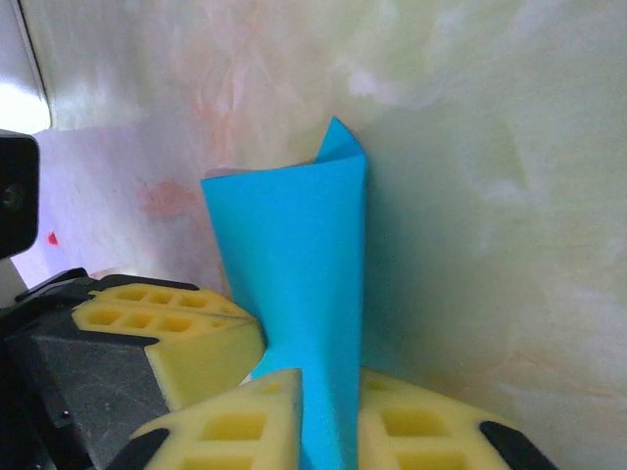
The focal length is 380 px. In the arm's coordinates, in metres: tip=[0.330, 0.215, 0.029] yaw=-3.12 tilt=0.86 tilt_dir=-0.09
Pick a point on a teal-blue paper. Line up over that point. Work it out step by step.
Teal-blue paper: at (288, 224)
Going straight down, the gripper lands at: (366, 357)
Error right in the image ~ -0.027 m
Error up in the image ~ 0.033 m
Image right, in the arm's axes = (cos(yaw), sin(yaw)) = (cos(-3.12), sin(-3.12)) = (-1.000, -0.022)
Image up, in the arm's axes = (-sin(yaw), cos(yaw)) = (0.022, -1.000)
Move = error right * image right + error up * image up = -0.027 * (-1.000, -0.022) + 0.033 * (0.022, -1.000) = (0.028, -0.032) m
Target = tip + move = (0.330, 0.215) + (0.028, -0.032) = (0.358, 0.183) m
Length of the move = sqrt(0.028**2 + (-0.032)**2) = 0.043 m
Lined up already (within 0.02 m)? 0.043 >= 0.02, so no
